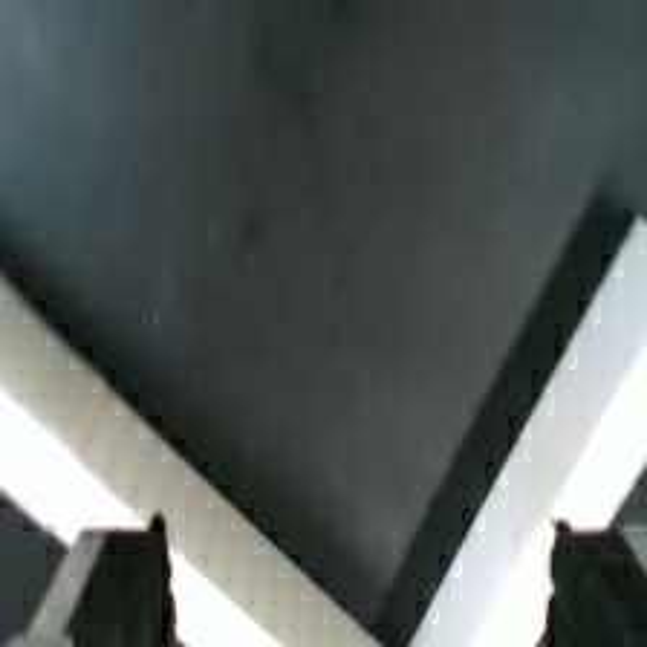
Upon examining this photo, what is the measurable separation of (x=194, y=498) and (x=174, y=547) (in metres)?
0.020

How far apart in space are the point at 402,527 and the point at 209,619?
3.35 inches

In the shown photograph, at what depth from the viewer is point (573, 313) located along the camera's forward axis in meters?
0.184

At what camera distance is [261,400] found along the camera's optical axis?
0.626 feet

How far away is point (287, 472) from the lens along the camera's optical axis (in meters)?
0.198

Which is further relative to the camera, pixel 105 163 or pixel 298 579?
pixel 298 579

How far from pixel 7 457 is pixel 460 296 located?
0.171 m

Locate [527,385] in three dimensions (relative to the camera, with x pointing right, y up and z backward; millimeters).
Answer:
(83, -16, -191)

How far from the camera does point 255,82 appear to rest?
164 mm

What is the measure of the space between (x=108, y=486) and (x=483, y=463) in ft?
0.495

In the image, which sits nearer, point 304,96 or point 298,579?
point 304,96

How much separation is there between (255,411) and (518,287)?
0.111m

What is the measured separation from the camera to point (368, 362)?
18.8 cm

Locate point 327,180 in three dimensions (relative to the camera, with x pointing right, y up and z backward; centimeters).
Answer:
(0.0, 2.9, -17.2)

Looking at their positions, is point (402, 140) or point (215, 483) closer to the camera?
point (402, 140)

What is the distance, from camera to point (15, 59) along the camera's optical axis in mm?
161

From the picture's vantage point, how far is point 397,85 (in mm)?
165

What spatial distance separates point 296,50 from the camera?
0.162m

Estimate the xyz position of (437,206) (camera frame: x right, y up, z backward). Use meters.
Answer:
(0.042, 0.024, -0.174)

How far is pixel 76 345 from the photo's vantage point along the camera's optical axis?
0.605ft

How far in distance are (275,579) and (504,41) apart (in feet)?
0.490
